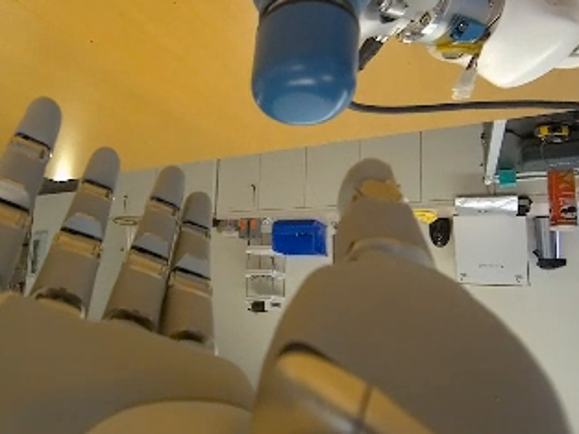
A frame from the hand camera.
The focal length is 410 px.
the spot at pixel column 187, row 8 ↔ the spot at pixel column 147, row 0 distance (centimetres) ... 7.0
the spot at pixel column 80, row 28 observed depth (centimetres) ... 72.0
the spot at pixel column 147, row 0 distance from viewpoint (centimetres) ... 66.6
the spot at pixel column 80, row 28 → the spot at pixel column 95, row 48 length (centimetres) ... 6.4
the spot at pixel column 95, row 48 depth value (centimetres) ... 78.2
